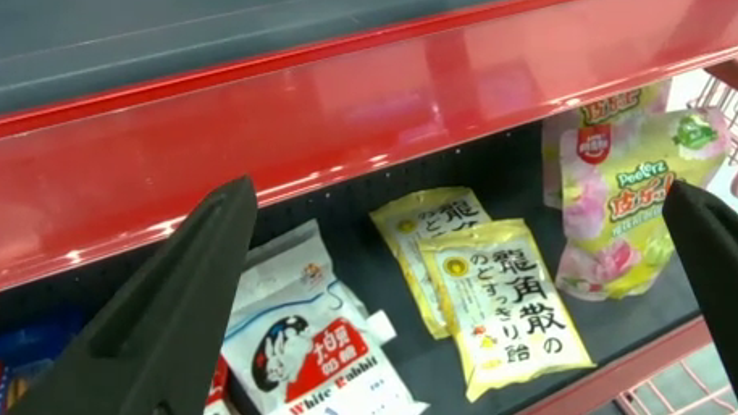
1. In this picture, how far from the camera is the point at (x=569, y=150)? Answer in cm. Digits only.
47.0
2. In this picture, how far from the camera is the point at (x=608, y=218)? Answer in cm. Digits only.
49.3
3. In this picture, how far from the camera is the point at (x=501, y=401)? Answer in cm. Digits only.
49.6
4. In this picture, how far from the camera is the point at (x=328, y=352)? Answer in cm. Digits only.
49.6
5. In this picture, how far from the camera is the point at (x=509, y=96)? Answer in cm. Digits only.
17.5
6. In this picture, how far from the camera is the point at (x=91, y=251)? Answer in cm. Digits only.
15.1
